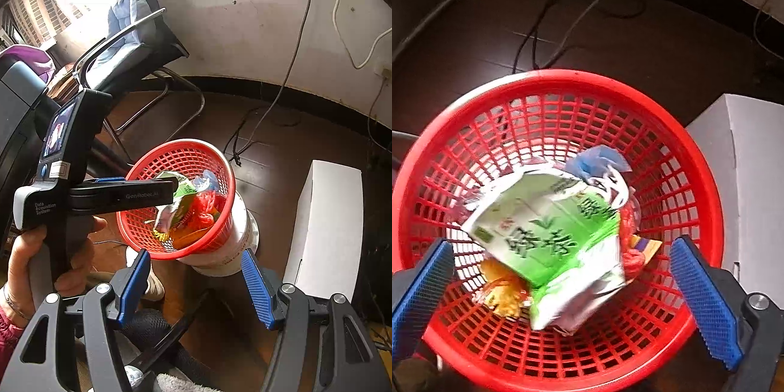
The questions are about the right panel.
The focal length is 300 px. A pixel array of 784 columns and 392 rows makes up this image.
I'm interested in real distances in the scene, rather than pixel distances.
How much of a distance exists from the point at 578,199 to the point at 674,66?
2.287 ft

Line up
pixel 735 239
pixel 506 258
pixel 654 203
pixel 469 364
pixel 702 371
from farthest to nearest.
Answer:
pixel 702 371
pixel 735 239
pixel 654 203
pixel 506 258
pixel 469 364

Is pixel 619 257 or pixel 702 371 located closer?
pixel 619 257

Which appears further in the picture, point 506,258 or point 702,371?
point 702,371

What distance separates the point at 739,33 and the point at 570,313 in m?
1.02

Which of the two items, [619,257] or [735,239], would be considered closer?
[619,257]

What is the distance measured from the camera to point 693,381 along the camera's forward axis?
61.4 cm

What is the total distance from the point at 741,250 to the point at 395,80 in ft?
2.71

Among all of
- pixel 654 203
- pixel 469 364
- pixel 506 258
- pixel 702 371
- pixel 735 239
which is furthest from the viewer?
pixel 702 371

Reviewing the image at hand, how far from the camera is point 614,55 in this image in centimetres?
70.9

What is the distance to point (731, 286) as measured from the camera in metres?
0.08

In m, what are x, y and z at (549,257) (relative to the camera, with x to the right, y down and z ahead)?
(-0.026, 0.042, 0.199)

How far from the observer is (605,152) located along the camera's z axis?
220mm

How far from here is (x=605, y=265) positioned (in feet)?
0.54

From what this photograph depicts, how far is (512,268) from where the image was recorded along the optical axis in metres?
0.20

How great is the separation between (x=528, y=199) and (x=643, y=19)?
0.78 metres

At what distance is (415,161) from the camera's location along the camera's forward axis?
0.542 ft

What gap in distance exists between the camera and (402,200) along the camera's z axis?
16.1 centimetres

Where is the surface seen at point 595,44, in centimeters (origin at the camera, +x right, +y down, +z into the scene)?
(2.7, -39.5, 70.3)

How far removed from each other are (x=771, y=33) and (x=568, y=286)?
3.379 feet

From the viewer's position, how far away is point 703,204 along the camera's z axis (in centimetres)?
19.3

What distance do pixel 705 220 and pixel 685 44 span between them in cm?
75.1

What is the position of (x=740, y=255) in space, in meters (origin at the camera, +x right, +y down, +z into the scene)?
(0.207, 0.085, 0.358)
